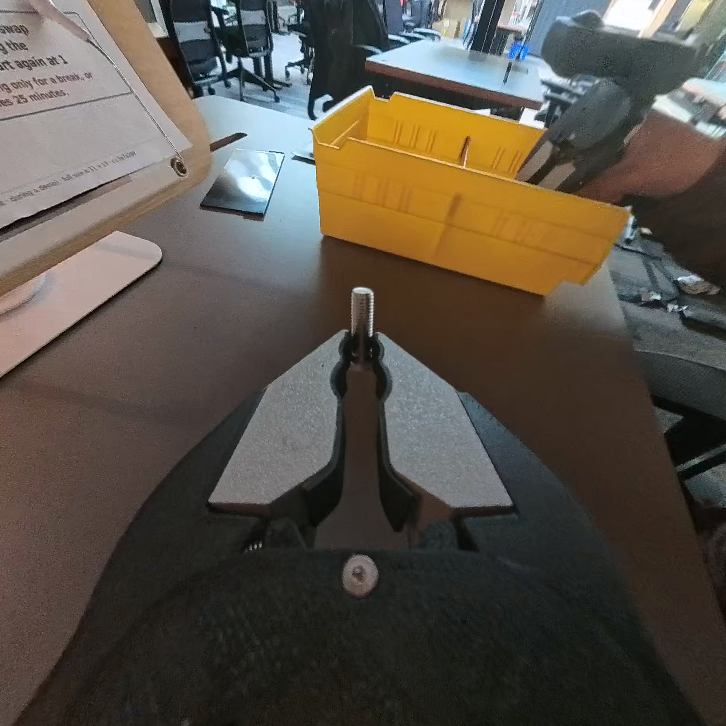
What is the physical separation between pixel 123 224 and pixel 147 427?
132 mm

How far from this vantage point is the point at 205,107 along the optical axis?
567mm

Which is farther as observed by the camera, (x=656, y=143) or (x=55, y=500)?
(x=656, y=143)

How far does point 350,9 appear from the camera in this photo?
4.727 ft

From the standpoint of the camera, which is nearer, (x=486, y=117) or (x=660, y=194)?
(x=660, y=194)

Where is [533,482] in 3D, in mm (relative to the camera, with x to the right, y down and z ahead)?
(38, 27, 69)

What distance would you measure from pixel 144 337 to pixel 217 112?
0.563m

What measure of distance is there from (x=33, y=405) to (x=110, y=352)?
0.052 meters

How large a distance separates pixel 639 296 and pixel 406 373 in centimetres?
234.5

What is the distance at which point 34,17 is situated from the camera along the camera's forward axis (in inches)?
6.60

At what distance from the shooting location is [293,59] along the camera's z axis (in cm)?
399.9

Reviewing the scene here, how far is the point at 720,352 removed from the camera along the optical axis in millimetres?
1542

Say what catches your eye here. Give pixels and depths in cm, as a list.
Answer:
- dark flat plate (243,180): 40.7 cm
- bin (452,220): 29.3 cm
- dark tabletop (196,334): 24.2 cm
- instruction sheet (59,118): 17.3 cm
- bolt (362,310): 13.2 cm

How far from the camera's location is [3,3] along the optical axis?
0.157 meters

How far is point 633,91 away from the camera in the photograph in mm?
252

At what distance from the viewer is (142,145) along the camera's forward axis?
0.685ft

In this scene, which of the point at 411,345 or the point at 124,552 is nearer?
the point at 124,552

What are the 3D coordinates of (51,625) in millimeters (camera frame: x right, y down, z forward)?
(-136, 115, 133)
